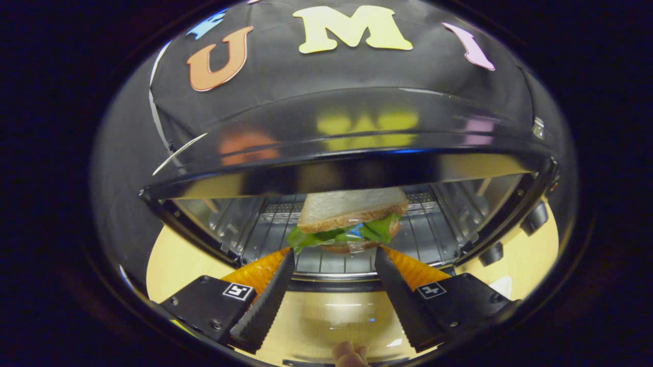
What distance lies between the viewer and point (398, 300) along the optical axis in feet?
0.236

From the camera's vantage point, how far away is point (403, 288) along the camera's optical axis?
2.87 inches

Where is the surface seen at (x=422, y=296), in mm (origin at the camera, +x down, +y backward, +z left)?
(64, -55, -48)

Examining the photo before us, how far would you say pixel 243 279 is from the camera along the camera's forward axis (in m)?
0.080

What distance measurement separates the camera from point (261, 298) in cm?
6.3

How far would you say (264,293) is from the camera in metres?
0.070

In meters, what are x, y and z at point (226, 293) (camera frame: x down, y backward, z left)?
(0.062, -0.053, 0.052)

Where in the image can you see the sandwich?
(351, 217)

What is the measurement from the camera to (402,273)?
0.091m

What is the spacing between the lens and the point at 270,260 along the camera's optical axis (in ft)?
0.382

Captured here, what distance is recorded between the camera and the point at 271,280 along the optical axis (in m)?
0.087
